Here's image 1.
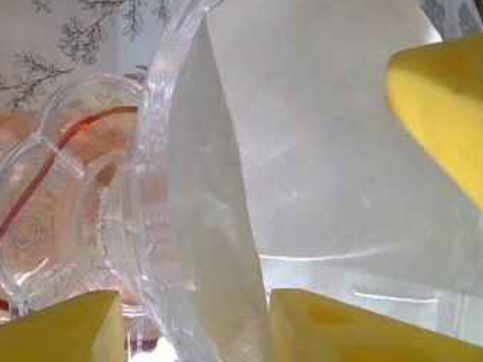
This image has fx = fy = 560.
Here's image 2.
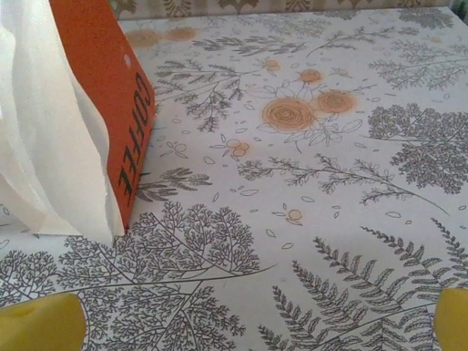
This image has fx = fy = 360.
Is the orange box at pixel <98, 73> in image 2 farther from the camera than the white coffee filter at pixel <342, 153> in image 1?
yes
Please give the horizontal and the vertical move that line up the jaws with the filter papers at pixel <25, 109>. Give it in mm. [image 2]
left: 101 millimeters / up: 32 millimeters
